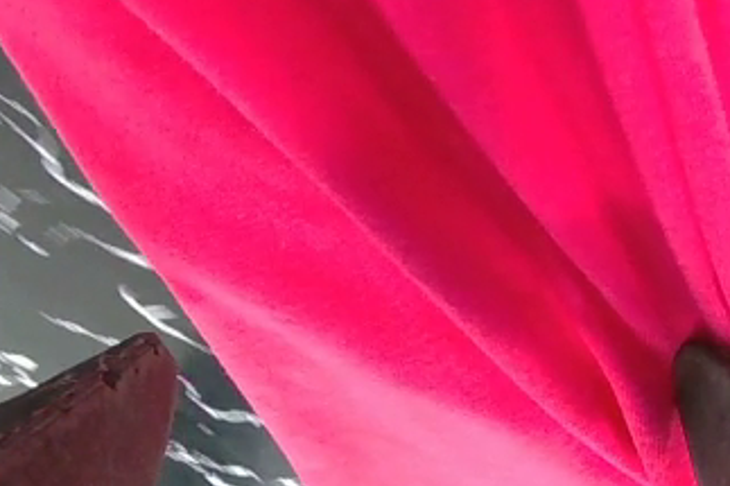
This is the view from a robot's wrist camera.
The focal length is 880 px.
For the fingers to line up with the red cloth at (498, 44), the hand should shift 1.0 centimeters right.
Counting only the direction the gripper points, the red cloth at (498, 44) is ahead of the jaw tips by 1.3 centimeters.
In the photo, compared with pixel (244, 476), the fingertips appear higher.
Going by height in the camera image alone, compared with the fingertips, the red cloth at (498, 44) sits higher.
